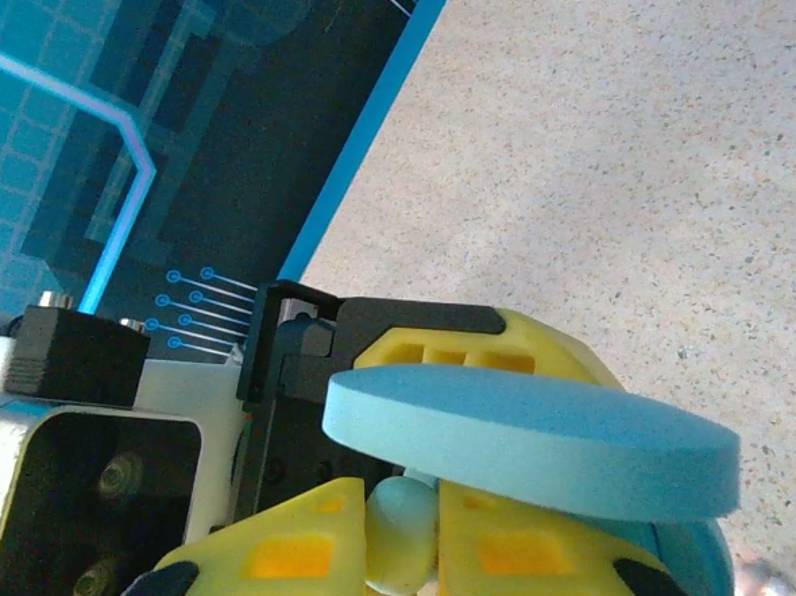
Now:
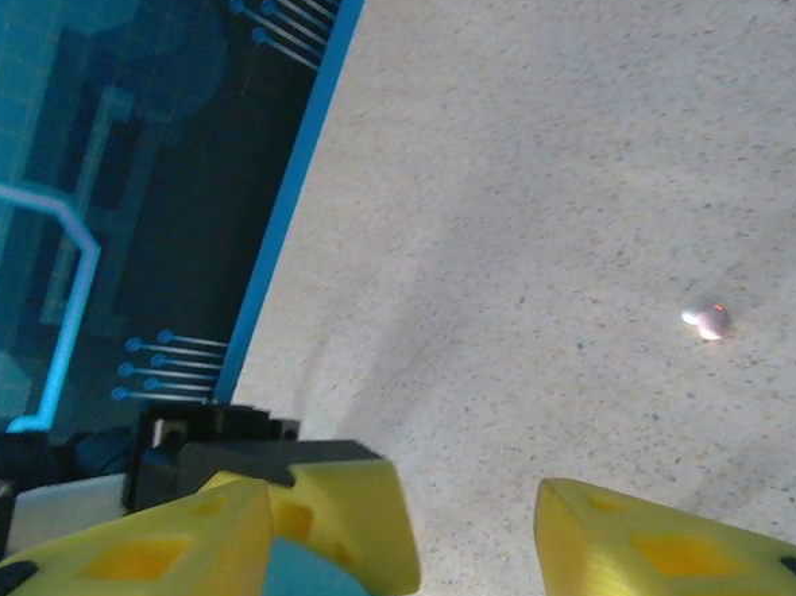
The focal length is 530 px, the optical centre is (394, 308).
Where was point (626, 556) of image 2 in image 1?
on the gripper
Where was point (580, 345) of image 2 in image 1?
[683, 355]
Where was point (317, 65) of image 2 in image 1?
[410, 11]
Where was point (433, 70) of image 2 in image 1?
[547, 30]
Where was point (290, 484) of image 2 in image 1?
moved
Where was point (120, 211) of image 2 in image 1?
[183, 133]
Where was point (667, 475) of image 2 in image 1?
[771, 516]
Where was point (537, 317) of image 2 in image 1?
[633, 316]
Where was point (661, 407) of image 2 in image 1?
[775, 440]
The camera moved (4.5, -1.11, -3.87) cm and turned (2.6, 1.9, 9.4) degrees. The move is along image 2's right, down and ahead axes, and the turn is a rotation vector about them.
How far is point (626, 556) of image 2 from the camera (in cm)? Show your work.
Same point in image 1: it moves with the camera, so can't triangulate
Depth by eye: about 6.3 cm
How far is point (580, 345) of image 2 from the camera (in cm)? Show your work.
Same point in image 1: (683, 355)
Lens distortion: small
Without the rotation = (683, 355) rotated by (-2.6, -1.9, -9.4) degrees = (667, 332)
Parallax in x = 667 - 580 = 87 px
Pixels from centre = 667 - 394 = 273 px
Depth = (focal length * move right - pixels from centre * move ahead) / parallax = (530 * 4.5 - 273 * (-3.87)) / 87 = (2385 - (-1056.51)) / 87 = 3441.51 / 87 = 39.6 cm
